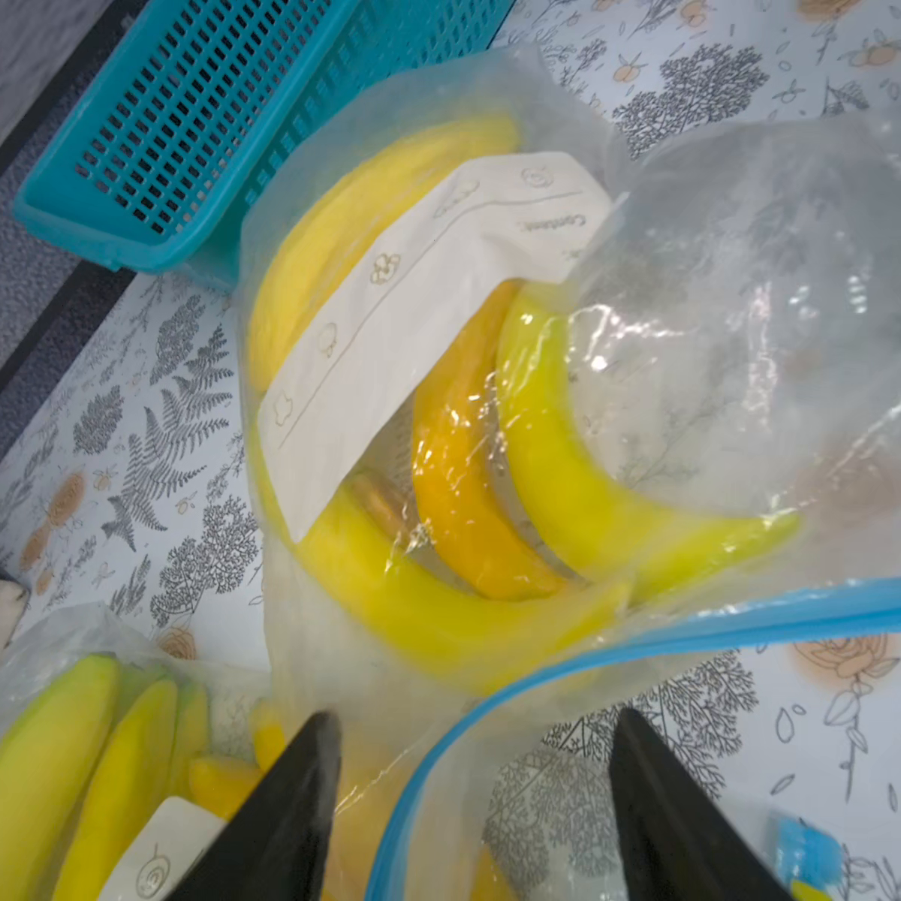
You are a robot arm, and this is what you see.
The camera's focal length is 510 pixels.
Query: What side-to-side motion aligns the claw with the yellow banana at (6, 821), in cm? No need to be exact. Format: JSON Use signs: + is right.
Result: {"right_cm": -16}
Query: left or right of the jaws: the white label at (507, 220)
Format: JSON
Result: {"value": "right"}
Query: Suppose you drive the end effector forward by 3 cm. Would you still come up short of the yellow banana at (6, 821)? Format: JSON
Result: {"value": true}
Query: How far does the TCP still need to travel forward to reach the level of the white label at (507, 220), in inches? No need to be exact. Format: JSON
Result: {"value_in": 4}
